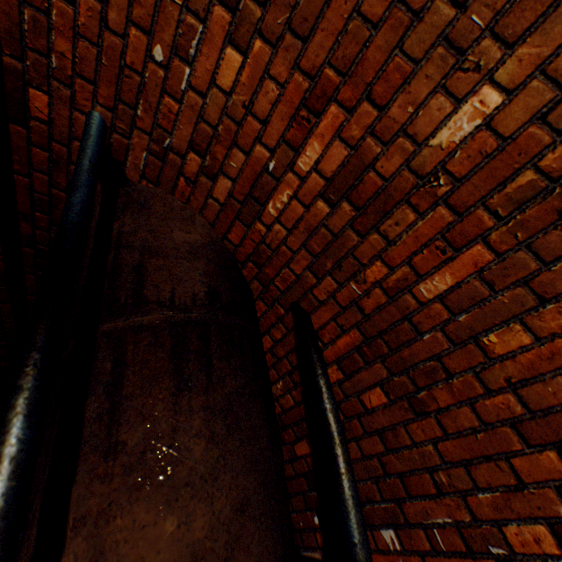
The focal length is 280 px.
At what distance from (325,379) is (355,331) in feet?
0.89

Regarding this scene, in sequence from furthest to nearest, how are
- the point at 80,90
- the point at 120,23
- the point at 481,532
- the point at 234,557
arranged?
the point at 80,90 → the point at 120,23 → the point at 481,532 → the point at 234,557

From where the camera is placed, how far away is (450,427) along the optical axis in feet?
3.63

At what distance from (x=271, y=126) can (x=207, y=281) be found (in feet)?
2.49

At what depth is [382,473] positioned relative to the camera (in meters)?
1.34

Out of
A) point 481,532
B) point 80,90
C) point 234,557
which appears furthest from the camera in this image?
point 80,90

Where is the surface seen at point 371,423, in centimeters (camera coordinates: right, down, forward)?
(44, 70, 138)

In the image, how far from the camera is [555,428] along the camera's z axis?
0.88 meters

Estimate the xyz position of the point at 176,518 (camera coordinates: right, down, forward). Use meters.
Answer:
(-0.32, 0.72, 0.85)

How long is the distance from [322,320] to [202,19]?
137 centimetres

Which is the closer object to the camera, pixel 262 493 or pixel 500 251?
pixel 500 251

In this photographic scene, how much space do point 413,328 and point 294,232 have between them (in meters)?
0.69

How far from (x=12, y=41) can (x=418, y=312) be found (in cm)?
202

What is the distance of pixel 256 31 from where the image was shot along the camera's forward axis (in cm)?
104

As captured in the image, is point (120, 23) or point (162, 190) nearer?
point (120, 23)

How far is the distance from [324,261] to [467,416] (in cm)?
84

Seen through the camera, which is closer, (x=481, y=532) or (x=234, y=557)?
(x=234, y=557)

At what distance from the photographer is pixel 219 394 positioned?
3.57 feet

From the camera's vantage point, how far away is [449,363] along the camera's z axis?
1.10 meters

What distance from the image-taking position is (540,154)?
0.83 m

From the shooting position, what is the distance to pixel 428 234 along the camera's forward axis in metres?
1.06

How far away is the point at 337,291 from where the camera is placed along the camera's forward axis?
1375 mm

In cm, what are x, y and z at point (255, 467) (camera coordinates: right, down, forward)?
(-9, 70, 105)
